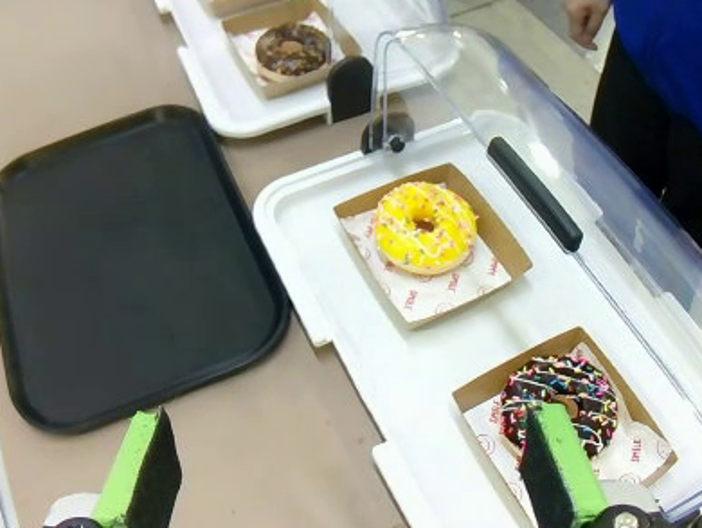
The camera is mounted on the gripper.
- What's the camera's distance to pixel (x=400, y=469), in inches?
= 18.4
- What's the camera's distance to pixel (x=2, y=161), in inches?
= 26.9
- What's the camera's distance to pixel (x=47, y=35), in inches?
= 32.4
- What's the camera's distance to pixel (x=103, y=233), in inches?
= 24.6
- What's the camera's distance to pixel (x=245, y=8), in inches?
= 32.0
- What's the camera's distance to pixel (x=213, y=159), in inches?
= 26.7
